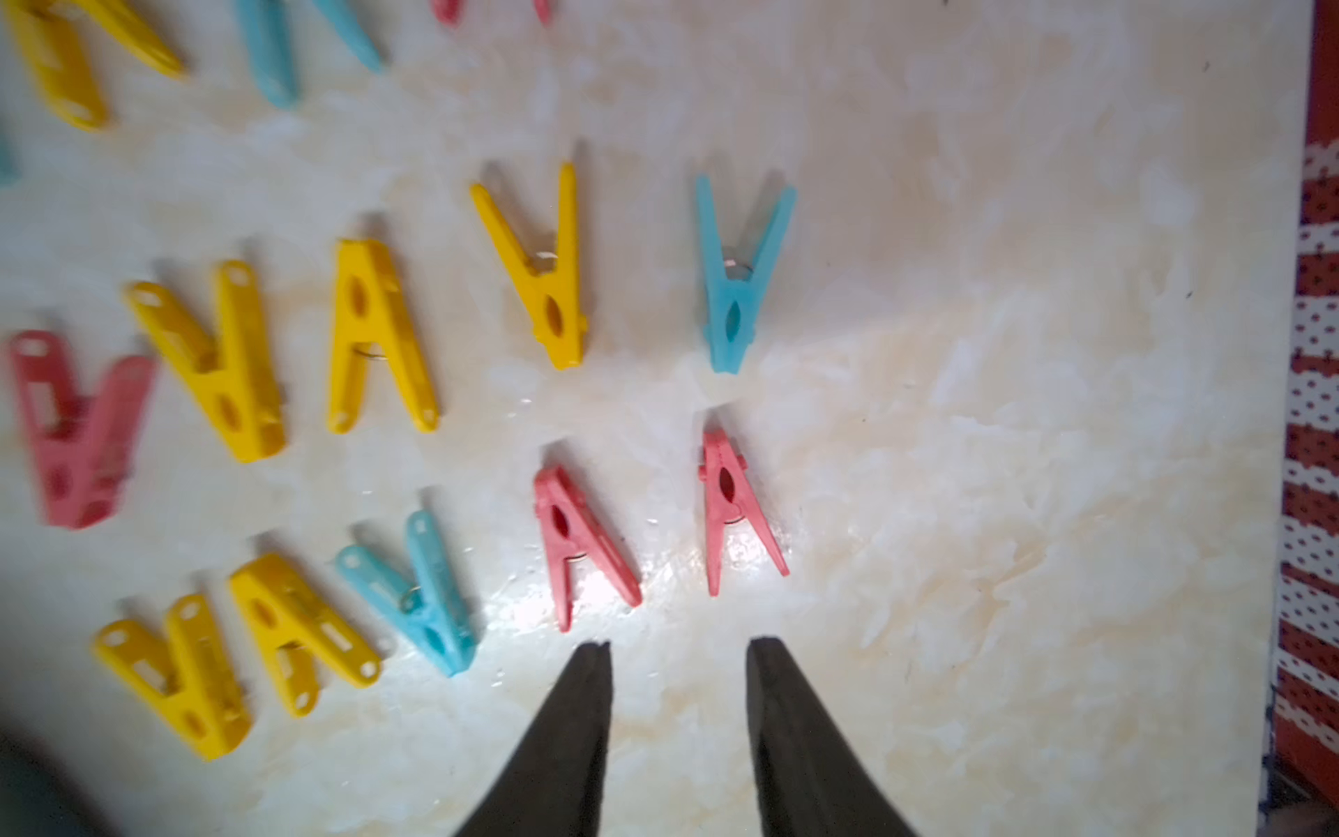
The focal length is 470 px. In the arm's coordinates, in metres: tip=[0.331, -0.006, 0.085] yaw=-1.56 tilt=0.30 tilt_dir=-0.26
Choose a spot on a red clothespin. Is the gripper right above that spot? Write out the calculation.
Red clothespin: pixel (574, 533)
Going straight down, the gripper lands at: (656, 521)
Offset right in the image ≈ -0.028 m
Offset up in the image ≈ 0.001 m
Image right, in the arm's axes = (cos(yaw), sin(yaw)) = (cos(-1.56), sin(-1.56)) = (0.011, -1.000)
Image up, in the arm's axes = (-sin(yaw), cos(yaw)) = (1.000, 0.011)
Move = offset right × image right + offset up × image up = -0.028 × (0.011, -1.000) + 0.001 × (1.000, 0.011) = (0.001, 0.028) m
Target = tip + move = (0.331, -0.006) + (0.001, 0.028) = (0.332, 0.022) m
Length of the move = √(0.001² + 0.028²) = 0.028 m
Lined up (within 0.02 m)? 0.028 ≥ 0.02, so no
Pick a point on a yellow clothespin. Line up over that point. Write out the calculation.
Yellow clothespin: pixel (551, 291)
Going straight down, the gripper lands at: (656, 521)
Offset right in the image ≈ -0.031 m
Offset up in the image ≈ 0.075 m
Image right, in the arm's axes = (cos(yaw), sin(yaw)) = (cos(-1.56), sin(-1.56)) = (0.011, -1.000)
Image up, in the arm's axes = (-sin(yaw), cos(yaw)) = (1.000, 0.011)
Move = offset right × image right + offset up × image up = -0.031 × (0.011, -1.000) + 0.075 × (1.000, 0.011) = (0.075, 0.032) m
Target = tip + move = (0.331, -0.006) + (0.075, 0.032) = (0.406, 0.026) m
Length of the move = √(0.075² + 0.032²) = 0.082 m
Lined up to begin with (within 0.02 m)? 0.082 ≥ 0.02, so no
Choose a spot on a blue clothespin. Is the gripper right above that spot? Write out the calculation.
Blue clothespin: pixel (425, 612)
Going straight down, the gripper lands at: (656, 521)
Offset right in the image ≈ -0.079 m
Offset up in the image ≈ -0.025 m
Image right, in the arm's axes = (cos(yaw), sin(yaw)) = (cos(-1.56), sin(-1.56)) = (0.011, -1.000)
Image up, in the arm's axes = (-sin(yaw), cos(yaw)) = (1.000, 0.011)
Move = offset right × image right + offset up × image up = -0.079 × (0.011, -1.000) + (-0.025) × (1.000, 0.011) = (-0.026, 0.079) m
Target = tip + move = (0.331, -0.006) + (-0.026, 0.079) = (0.305, 0.073) m
Length of the move = √((-0.026)² + 0.079²) = 0.083 m
Lined up (within 0.02 m)? 0.083 ≥ 0.02, so no
